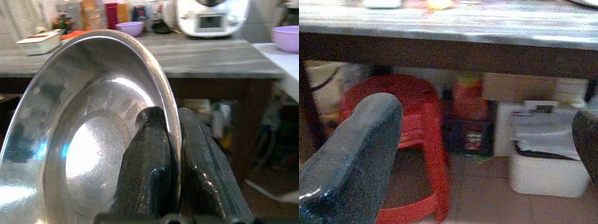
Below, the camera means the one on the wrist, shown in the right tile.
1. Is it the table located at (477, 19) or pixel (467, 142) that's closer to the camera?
the table located at (477, 19)
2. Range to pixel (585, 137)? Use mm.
~93 mm
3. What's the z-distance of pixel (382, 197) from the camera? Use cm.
~8.8 cm
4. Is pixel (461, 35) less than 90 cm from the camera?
yes
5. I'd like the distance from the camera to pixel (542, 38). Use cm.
~52.5 cm
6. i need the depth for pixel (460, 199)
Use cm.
~107.9 cm
